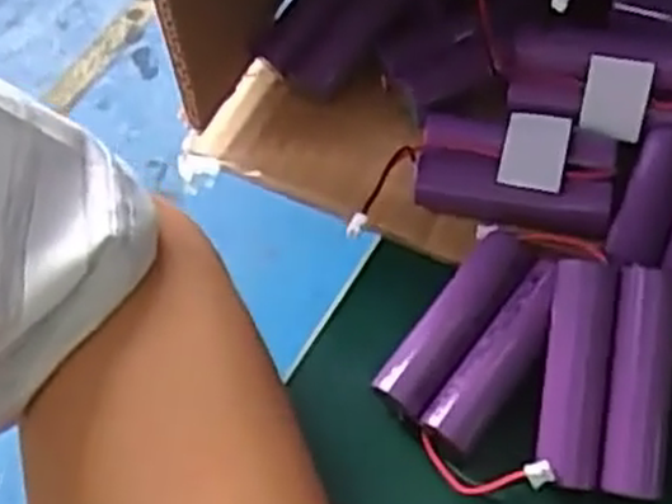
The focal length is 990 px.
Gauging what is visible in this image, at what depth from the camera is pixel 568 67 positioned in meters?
0.33

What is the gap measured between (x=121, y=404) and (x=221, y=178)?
0.13 meters

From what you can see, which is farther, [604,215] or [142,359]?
[604,215]

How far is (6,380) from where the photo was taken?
0.26 meters

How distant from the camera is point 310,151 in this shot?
1.182ft

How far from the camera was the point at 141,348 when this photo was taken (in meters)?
0.26

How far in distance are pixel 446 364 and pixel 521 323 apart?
0.03 meters

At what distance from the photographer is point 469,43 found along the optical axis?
1.198ft

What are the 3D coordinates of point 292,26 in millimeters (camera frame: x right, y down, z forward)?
(-16, -86, 373)

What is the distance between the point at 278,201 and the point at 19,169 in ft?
0.40

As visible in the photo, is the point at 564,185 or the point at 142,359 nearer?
the point at 142,359

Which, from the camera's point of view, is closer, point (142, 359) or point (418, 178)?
point (142, 359)

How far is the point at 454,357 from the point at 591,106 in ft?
0.34

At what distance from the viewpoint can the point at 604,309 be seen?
296mm

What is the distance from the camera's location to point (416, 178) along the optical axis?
1.112 ft

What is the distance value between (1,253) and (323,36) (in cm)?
17.3

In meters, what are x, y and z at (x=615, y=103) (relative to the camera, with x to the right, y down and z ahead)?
(0.096, -0.051, 0.336)

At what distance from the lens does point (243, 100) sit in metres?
0.37

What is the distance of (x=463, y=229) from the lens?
0.34 meters

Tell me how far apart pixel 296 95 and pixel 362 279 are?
79 mm

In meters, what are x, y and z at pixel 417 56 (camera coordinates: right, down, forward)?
(0.030, -0.073, 0.365)
